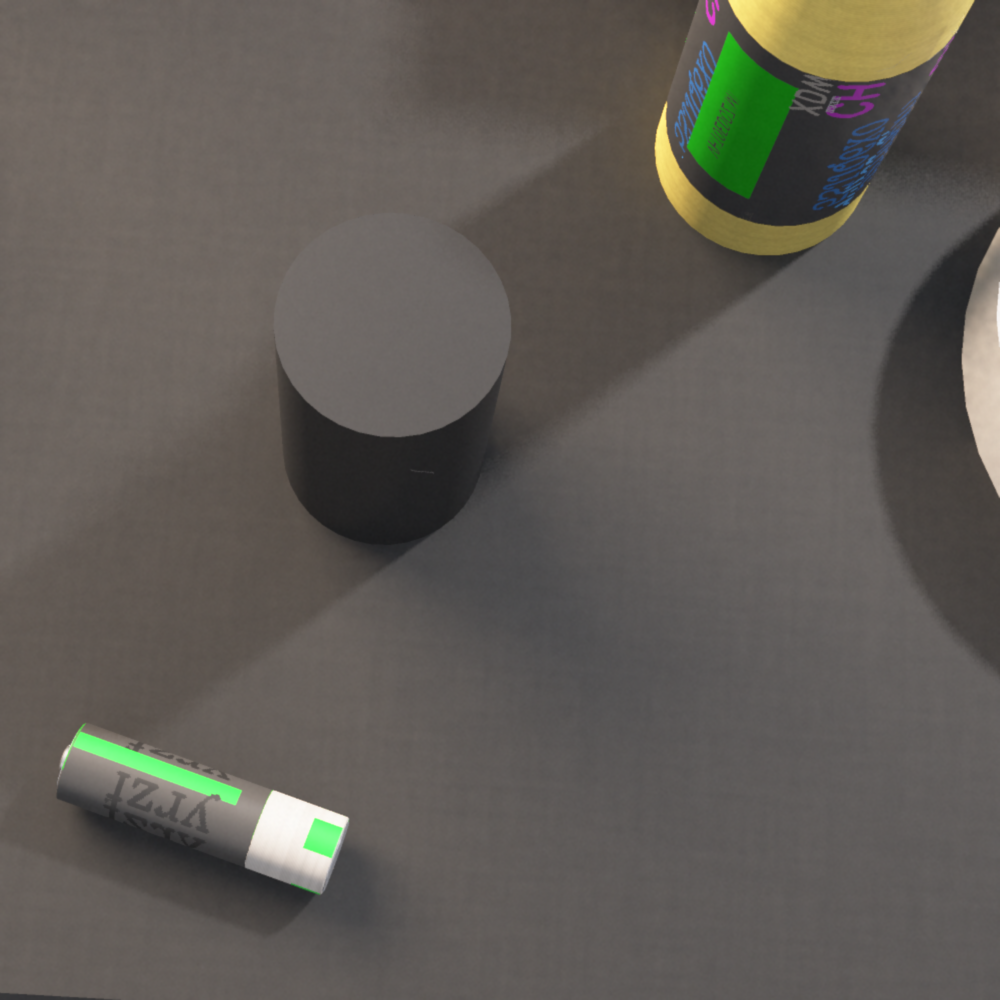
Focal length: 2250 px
Distance of the cylinder located at 388,374 from the lens? (in cm)
=> 35.5 centimetres
is the camera less than 70 centimetres away from the battery located at 201,807
Write 1 for yes and 0 for no.
=> 1
How far back from the lens is the surface at 63,575? (in cm)
=> 41.3 centimetres
